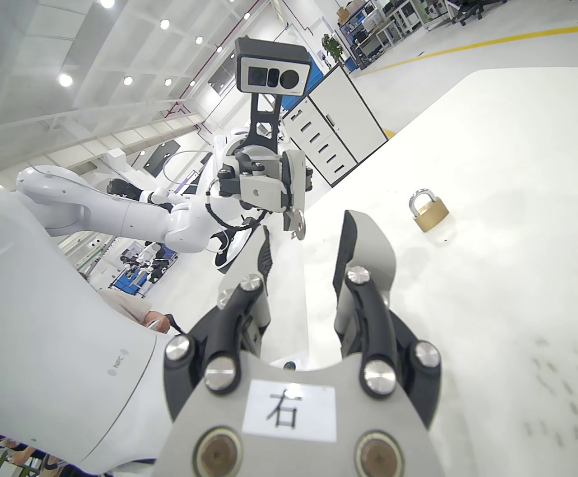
Which of the spot at 219,403 or the spot at 389,209 is the shorter distance from the camera? Answer in a sentence. Pretty sure it's the spot at 219,403.
What's the distance from my viewpoint to the spot at 513,153, in metres? Answer in a sentence. That's 0.285 m.
Is the spot at 427,323 nearer the camera than the spot at 135,415, or is it the reverse? Tell me briefly. Looks like the spot at 427,323.
Report the depth value at the spot at 416,261. (in metres) Tell me briefly. Roughly 0.294 m.
How far is the spot at 372,147 from me, looking through this camera, in metres? Tell me briefly. 1.955 m.
Could you tell me how far apart the spot at 389,209 and the spot at 219,403 really are, in metres? Tell me briefly. Approximately 0.413 m.
